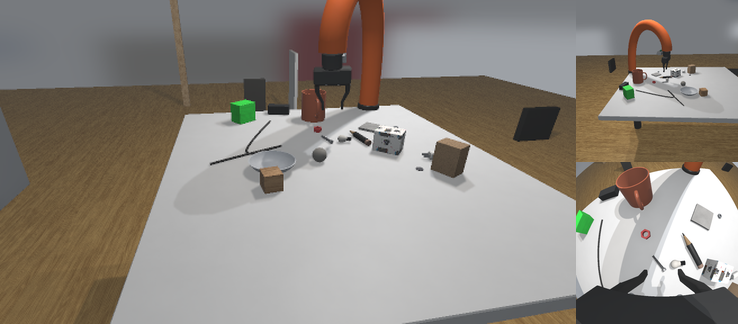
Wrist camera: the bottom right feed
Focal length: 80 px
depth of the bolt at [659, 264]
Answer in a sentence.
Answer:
The camera sees the bolt at [659, 264] at a depth of 0.221 m.
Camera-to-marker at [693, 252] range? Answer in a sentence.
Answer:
Relative to the camera, the marker at [693, 252] sits at a depth of 0.207 m.
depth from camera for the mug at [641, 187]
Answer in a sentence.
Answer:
Seen from the camera, the mug at [641, 187] lies at a depth of 0.158 m.
